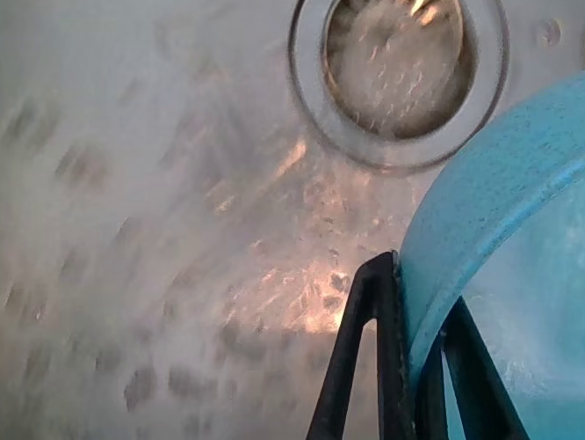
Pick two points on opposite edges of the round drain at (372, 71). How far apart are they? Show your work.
Physical size ≈ 11.6 cm
Endpoints: (292, 71), (503, 71)
Size in pixels = 503 - 292 = 211 px
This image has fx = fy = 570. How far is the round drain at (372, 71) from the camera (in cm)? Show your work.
Distance = focal length * physical size / size in pixels = 570 * 11.6 / 211 = 31.3 cm
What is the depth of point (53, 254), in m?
0.288
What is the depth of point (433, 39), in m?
0.301
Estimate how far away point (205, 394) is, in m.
0.324
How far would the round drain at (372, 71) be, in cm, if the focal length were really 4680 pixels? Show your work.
Distance = focal length * physical size / size in pixels = 4680 * 11.6 / 211 = 257.3 cm
